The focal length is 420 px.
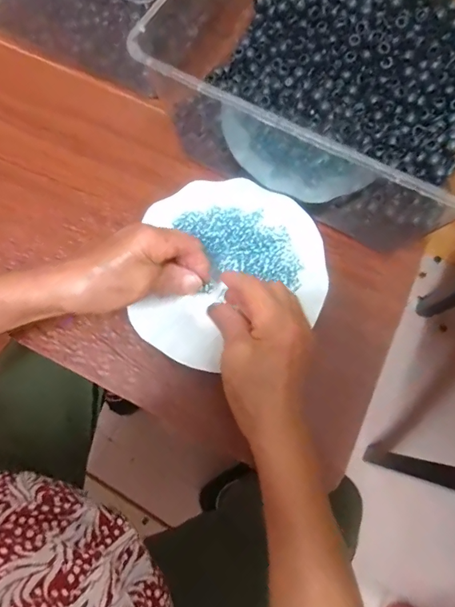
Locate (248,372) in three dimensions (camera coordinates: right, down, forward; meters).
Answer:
(0.015, 0.046, 0.288)

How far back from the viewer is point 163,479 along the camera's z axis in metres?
0.843

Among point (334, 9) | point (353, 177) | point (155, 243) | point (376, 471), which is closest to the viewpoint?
point (155, 243)

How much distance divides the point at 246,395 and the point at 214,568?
32.7 centimetres

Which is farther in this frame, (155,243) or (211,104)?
(211,104)

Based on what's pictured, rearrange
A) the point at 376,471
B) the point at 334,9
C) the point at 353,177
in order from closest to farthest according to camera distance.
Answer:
1. the point at 353,177
2. the point at 334,9
3. the point at 376,471

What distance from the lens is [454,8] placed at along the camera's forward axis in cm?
40.4

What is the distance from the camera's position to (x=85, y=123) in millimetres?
449

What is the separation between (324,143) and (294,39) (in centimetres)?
24.1

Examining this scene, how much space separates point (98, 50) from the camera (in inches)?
17.18

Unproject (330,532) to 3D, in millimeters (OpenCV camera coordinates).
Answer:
(70, 155, 296)

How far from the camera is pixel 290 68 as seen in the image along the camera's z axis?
440 mm

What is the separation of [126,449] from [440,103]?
31.35 inches

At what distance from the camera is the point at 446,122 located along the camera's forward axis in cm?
42.6

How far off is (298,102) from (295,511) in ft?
1.206

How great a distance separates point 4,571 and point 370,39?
0.536 metres

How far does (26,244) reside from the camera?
43.3cm

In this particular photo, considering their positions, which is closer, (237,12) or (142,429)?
(237,12)

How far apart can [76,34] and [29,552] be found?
0.493 meters

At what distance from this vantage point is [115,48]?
1.397ft

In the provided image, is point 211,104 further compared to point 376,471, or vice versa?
point 376,471

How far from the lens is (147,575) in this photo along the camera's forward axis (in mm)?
369

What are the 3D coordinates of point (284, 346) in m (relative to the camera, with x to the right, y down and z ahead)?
(0.039, 0.028, 0.284)
